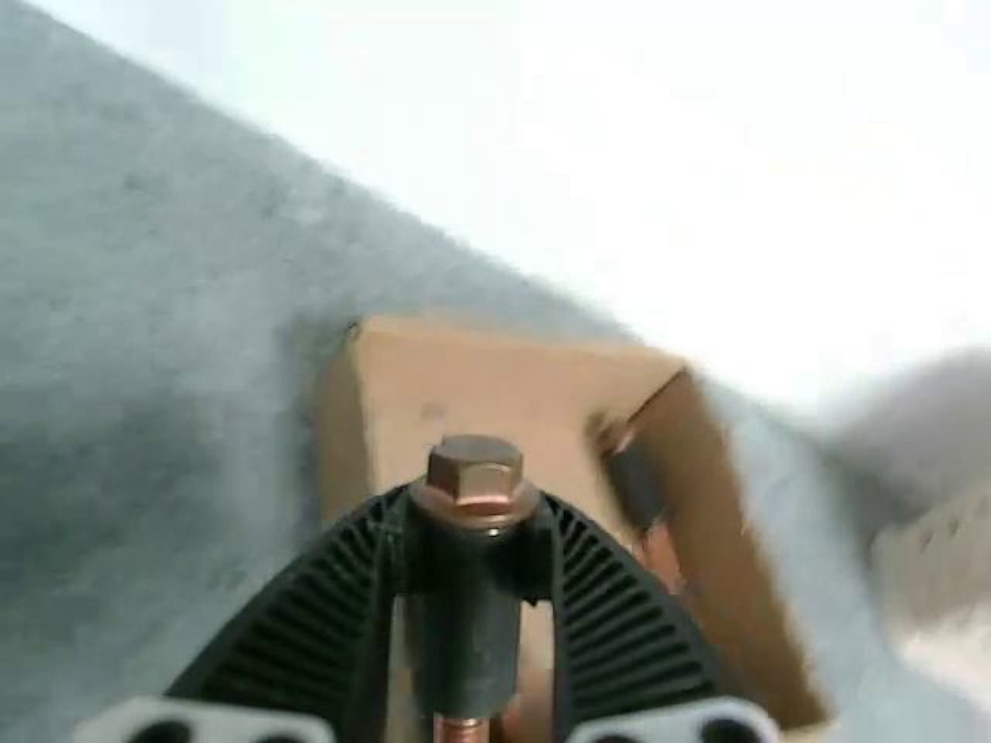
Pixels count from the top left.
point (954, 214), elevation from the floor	13.7 centimeters
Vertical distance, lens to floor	22.9 centimeters
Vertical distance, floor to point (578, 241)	2.9 centimeters
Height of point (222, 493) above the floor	0.0 centimeters
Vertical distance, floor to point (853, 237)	10.3 centimeters
